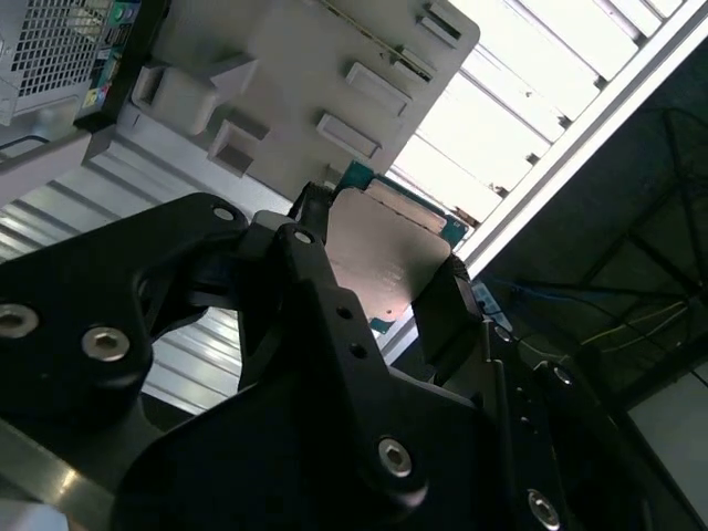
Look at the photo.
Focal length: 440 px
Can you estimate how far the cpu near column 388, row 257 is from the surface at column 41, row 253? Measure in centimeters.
approximately 10.0 cm
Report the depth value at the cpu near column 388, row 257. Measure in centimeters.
approximately 14.9 cm
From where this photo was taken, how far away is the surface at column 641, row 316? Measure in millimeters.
approximately 1435 mm
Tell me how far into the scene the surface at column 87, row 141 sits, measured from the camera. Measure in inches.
approximately 13.4 in
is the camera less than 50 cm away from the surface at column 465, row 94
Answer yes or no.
yes
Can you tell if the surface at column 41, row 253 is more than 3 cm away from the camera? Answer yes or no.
yes
